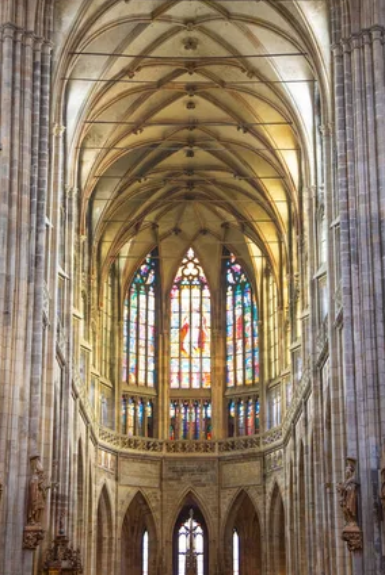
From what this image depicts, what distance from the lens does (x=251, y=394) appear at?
53213mm

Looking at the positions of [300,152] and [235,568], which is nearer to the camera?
[300,152]

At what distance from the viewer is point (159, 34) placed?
1540 inches

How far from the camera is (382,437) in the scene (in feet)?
84.0

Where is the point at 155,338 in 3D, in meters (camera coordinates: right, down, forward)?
(-1.78, 2.47, 55.04)

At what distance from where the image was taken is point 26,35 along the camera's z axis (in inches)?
1125

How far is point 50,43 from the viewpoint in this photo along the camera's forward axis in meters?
29.4

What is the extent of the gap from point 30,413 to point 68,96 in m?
14.2

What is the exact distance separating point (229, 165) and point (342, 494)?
2290 centimetres

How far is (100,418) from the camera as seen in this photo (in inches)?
1975

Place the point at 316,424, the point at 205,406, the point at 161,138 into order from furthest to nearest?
the point at 205,406, the point at 161,138, the point at 316,424

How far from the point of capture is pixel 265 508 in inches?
1964

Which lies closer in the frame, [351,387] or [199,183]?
[351,387]

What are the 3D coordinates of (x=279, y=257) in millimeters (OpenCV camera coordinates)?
(3830, -1305, 50383)

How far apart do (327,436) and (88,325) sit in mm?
14154

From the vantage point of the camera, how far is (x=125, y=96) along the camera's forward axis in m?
41.4

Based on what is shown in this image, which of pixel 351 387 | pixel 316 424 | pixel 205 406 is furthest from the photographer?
pixel 205 406

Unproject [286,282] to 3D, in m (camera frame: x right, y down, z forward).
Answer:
(3.98, -0.23, 48.57)

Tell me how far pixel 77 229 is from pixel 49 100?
12234mm

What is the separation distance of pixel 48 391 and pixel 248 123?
15977 millimetres

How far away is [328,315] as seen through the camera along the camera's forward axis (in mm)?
32888

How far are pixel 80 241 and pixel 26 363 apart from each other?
665 inches

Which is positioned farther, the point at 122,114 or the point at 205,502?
the point at 205,502
